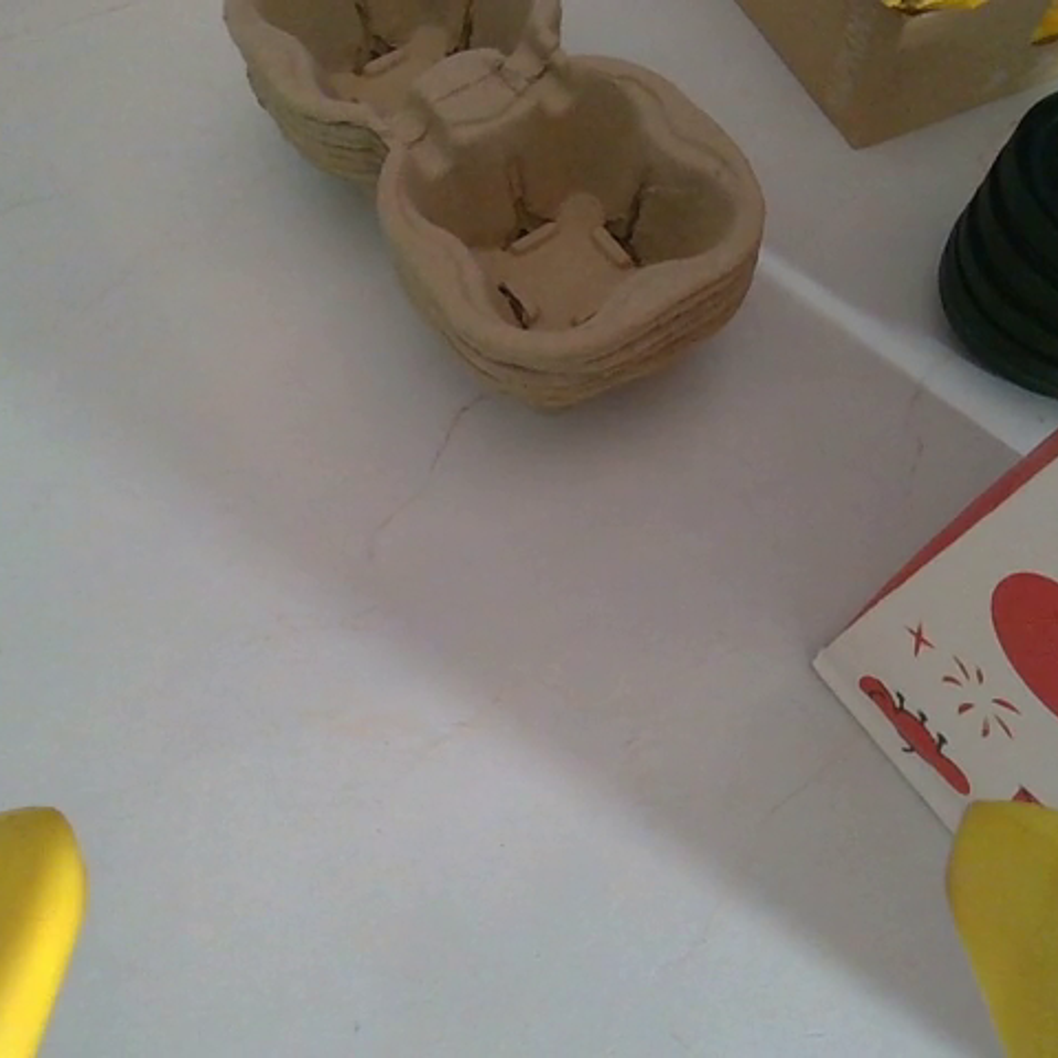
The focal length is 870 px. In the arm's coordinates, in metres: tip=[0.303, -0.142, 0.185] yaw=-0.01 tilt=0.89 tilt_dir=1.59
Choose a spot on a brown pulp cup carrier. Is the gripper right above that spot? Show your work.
Brown pulp cup carrier: pixel (571, 214)
Going straight down, the gripper lands at: (531, 901)
Error right in the image ~ 0.019 m
Error up in the image ~ 0.221 m
Image right, in the arm's axes = (cos(yaw), sin(yaw)) = (cos(-0.01), sin(-0.01)) = (1.000, -0.010)
Image up, in the arm's axes = (-sin(yaw), cos(yaw)) = (0.010, 1.000)
Move = error right * image right + error up * image up = 0.019 * (1.000, -0.010) + 0.221 * (0.010, 1.000) = (0.021, 0.221) m
Target = tip + move = (0.303, -0.142) + (0.021, 0.221) = (0.324, 0.079) m
Distance to move = sqrt(0.021**2 + 0.221**2) = 0.222 m
Lined up (within 0.02 m)? 0.222 >= 0.02, so no
